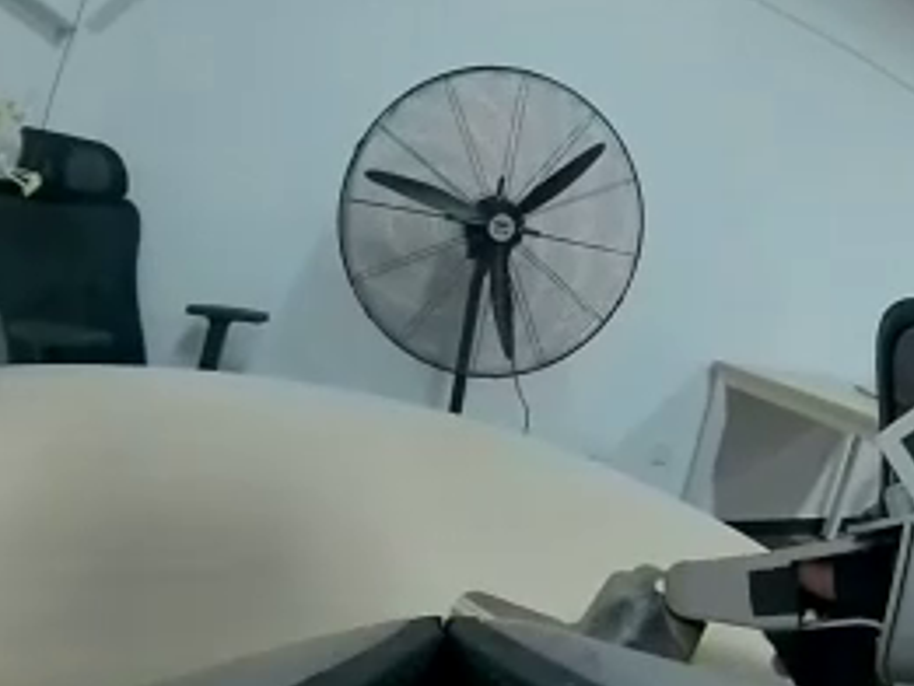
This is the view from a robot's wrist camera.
estimated depth of the pedestal fan seen at (x=488, y=204) ... 1.32m
width of the pedestal fan seen at (x=488, y=204) in scene ... 0.80m
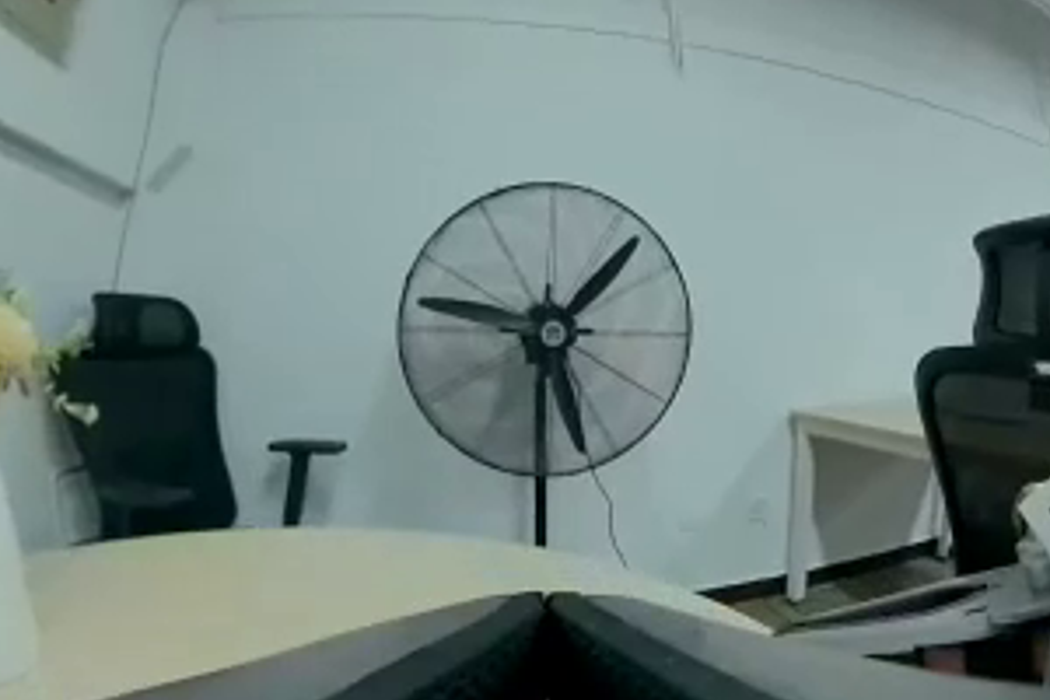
estimated depth of the pedestal fan seen at (x=544, y=313) ... 1.42m
